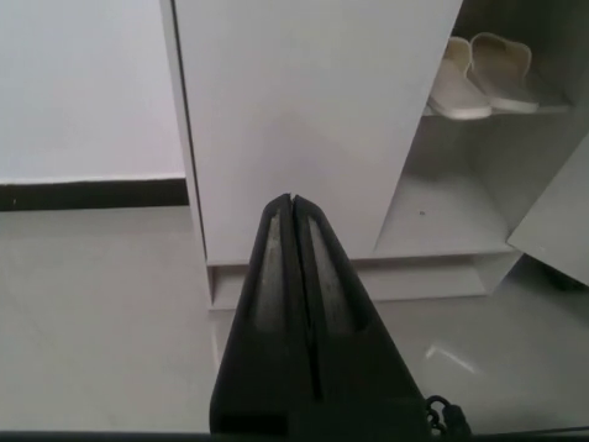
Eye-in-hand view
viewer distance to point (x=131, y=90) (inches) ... 26.3
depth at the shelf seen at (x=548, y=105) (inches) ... 22.3
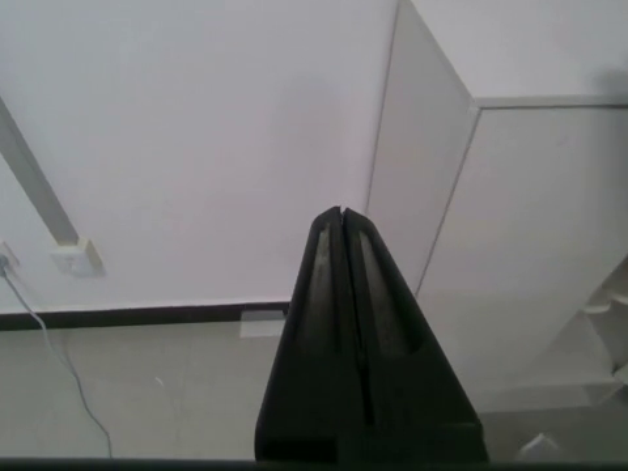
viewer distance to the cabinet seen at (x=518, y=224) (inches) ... 18.0
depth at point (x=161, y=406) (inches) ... 37.2
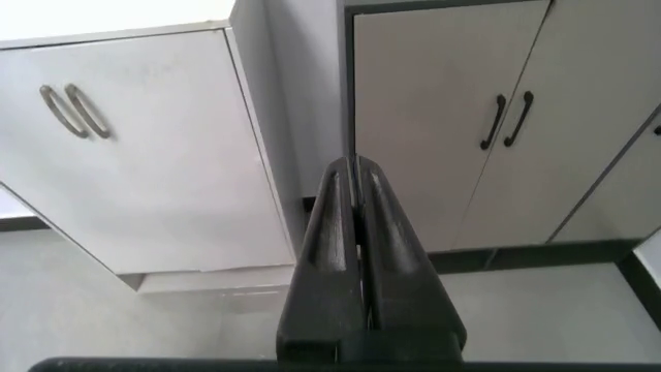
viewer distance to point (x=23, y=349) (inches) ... 37.8
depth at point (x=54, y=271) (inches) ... 43.5
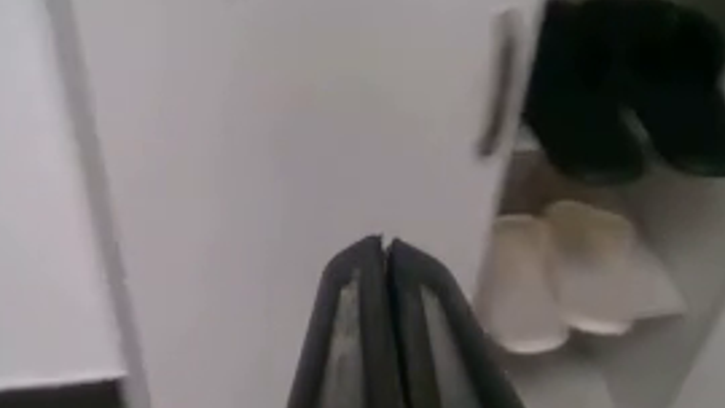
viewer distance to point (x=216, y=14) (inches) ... 17.5
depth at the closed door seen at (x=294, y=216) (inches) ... 21.6
